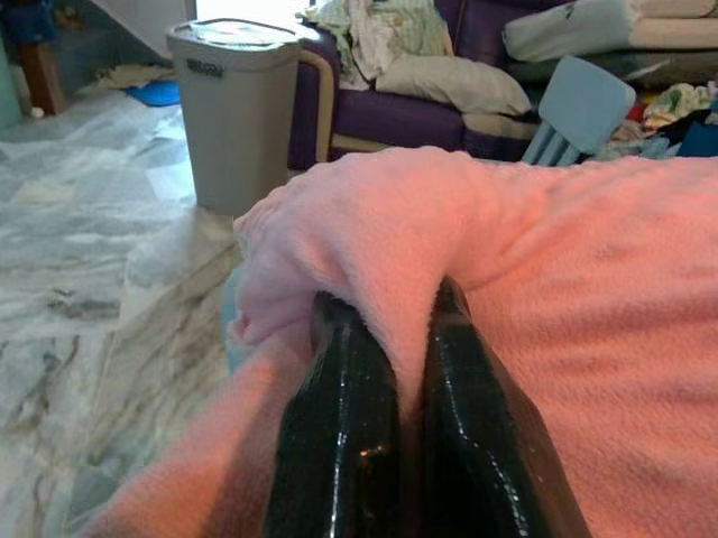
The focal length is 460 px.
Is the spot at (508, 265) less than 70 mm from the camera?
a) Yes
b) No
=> b)
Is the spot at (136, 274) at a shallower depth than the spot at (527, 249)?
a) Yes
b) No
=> b)
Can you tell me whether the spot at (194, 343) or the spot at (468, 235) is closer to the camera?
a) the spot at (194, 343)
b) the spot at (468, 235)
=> b)
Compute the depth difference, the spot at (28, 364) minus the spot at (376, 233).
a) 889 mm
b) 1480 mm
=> a)
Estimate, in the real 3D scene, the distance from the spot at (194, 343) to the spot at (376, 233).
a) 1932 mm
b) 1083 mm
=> b)
